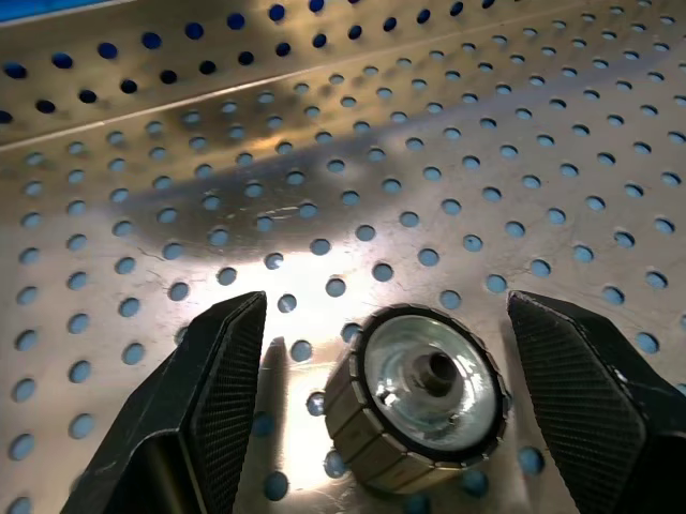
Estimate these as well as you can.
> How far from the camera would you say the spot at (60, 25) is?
~13.2 centimeters.
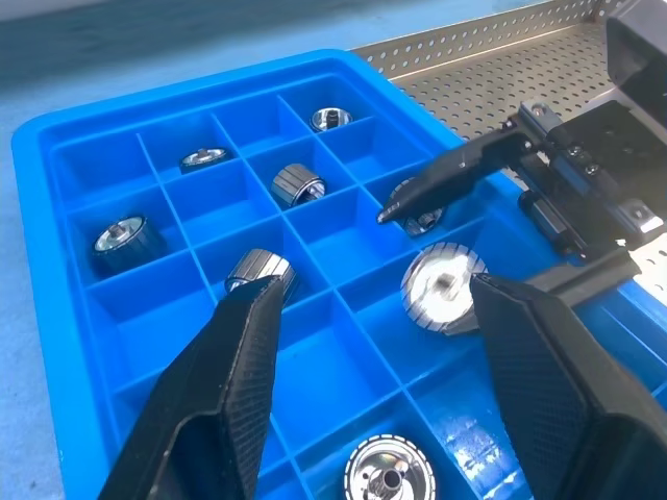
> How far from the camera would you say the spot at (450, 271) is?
~18.8 centimeters.
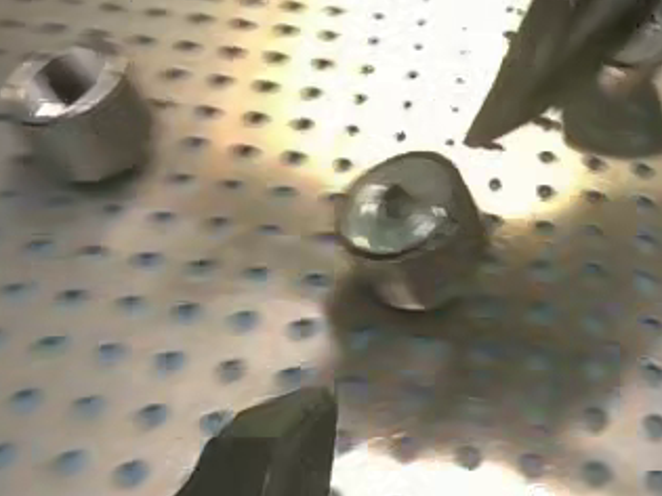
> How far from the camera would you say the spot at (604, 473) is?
~18.0 centimeters.
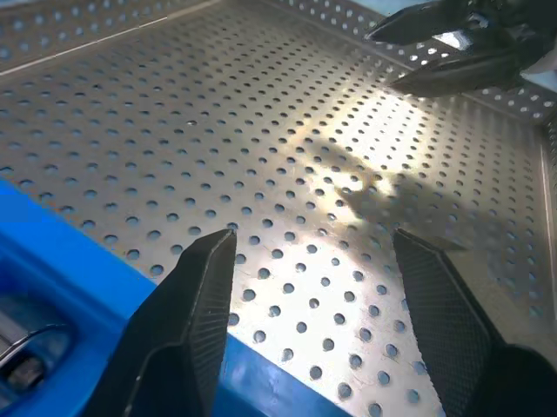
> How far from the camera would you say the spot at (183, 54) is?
~32.0 centimeters.
